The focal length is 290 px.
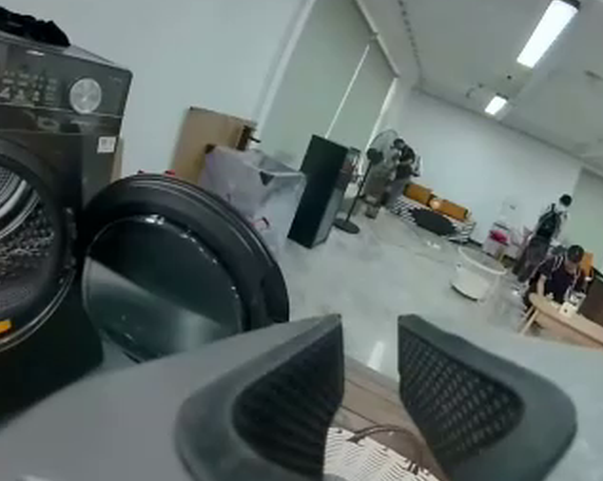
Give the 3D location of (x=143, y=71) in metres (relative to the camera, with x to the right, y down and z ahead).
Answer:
(-0.783, -0.746, 1.174)

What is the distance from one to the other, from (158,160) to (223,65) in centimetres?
66.5

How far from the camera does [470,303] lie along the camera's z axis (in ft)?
9.493

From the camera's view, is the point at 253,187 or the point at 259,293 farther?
the point at 253,187

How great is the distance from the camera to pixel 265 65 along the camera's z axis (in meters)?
1.789

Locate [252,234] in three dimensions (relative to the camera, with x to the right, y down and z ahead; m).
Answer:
(-0.086, -0.009, 0.512)

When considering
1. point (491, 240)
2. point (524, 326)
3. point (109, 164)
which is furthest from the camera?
point (491, 240)

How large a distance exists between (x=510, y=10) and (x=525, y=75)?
1405mm

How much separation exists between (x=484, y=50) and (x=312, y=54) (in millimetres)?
2253

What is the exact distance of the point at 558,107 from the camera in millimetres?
2809

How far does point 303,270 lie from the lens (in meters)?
2.475

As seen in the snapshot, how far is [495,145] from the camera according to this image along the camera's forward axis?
440.3 centimetres

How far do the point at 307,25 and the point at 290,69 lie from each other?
0.418m

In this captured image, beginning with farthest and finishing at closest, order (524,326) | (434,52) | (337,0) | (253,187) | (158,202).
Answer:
(434,52), (524,326), (337,0), (253,187), (158,202)

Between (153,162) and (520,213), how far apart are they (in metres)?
5.737

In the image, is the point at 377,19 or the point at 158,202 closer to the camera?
the point at 158,202

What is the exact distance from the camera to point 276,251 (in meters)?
2.191

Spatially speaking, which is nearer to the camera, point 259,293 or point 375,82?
point 259,293

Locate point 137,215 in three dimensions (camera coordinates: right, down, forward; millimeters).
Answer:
(-285, -34, 491)

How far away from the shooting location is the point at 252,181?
1632mm

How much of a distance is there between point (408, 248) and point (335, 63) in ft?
8.727

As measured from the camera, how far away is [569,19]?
3.261ft

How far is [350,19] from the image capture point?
8.147 ft
